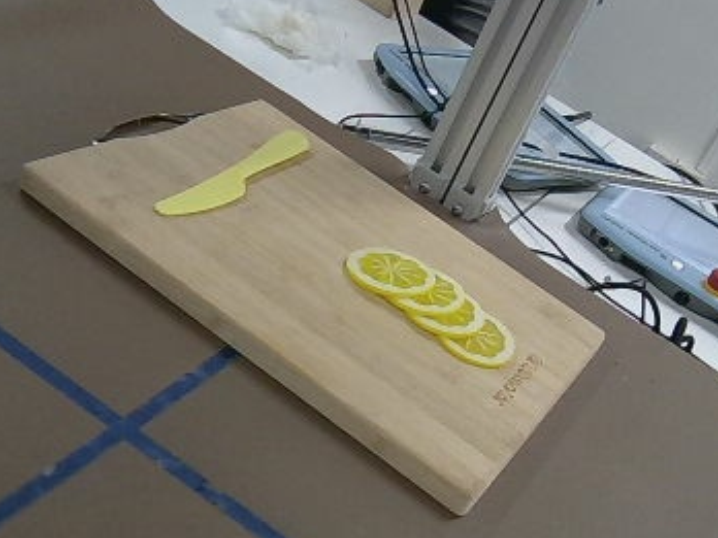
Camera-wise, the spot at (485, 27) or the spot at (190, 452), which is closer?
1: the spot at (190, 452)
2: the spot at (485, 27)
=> 1
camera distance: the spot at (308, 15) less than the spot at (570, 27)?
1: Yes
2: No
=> 2
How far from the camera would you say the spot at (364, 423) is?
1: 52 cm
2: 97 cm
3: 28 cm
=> 1
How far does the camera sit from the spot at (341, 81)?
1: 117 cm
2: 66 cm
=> 1
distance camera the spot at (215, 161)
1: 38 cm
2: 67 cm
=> 2
